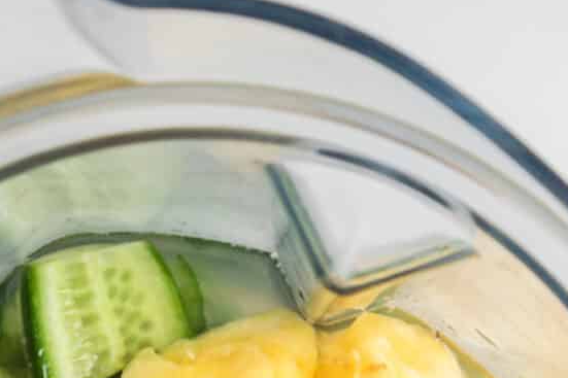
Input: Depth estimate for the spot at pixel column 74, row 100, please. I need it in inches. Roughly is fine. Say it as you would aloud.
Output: Twenty inches
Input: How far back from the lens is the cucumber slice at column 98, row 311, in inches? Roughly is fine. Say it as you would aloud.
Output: Twenty inches
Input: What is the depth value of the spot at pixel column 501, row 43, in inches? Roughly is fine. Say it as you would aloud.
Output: Twenty-three inches
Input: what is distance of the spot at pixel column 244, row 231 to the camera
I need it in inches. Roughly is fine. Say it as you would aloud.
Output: Twenty-one inches
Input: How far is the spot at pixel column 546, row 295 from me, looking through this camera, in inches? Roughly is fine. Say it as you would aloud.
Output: Twenty inches
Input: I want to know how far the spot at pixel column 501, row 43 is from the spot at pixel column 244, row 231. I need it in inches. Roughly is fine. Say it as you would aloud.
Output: Three inches
